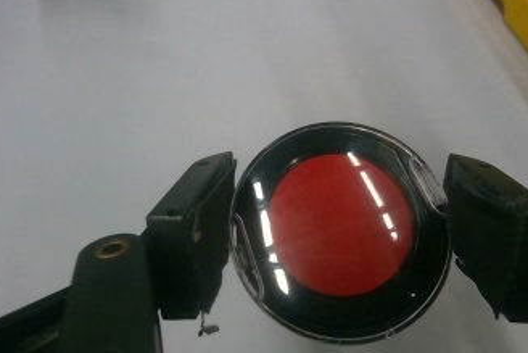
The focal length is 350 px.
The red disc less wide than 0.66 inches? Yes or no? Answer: no
